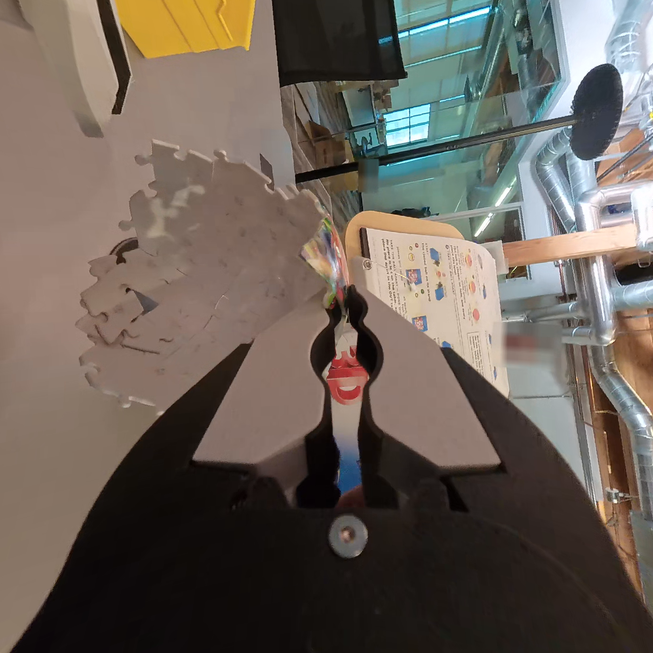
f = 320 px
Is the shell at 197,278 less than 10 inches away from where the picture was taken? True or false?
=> True.
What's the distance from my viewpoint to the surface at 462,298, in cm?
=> It's roughly 46.2 centimeters from the lens.
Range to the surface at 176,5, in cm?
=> It's roughly 26.5 centimeters from the lens.
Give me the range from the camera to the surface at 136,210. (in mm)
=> It's 165 millimeters away.
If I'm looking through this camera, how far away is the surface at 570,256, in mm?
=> The surface at 570,256 sits about 2414 millimeters away.
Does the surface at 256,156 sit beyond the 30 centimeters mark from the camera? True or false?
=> True.
